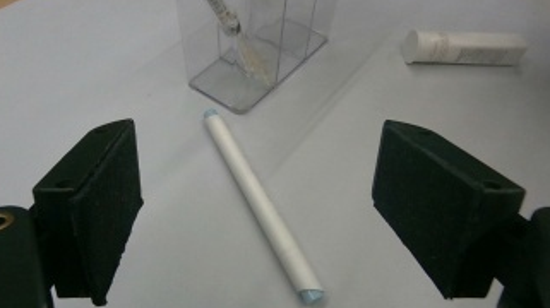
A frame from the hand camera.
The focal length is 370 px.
I want to know how far the capped tube at pixel <465, 45> is from the camera.
a. 4 inches
b. 12 inches
c. 7 inches
d. 19 inches
Answer:
b
What does the capped tube at pixel <465, 45> measure across? Roughly is fine.
Answer:
1 inch
